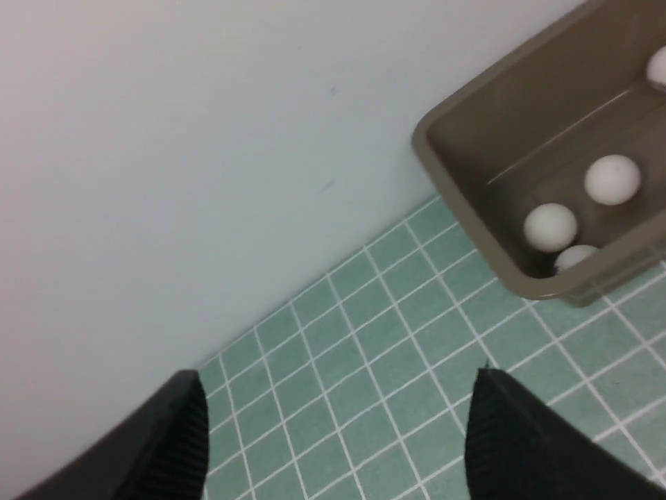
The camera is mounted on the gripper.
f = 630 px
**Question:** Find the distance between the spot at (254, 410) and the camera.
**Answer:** 24.0 inches

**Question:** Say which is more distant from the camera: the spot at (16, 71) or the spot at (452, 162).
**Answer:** The spot at (452, 162)

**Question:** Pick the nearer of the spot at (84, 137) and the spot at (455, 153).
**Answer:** The spot at (84, 137)

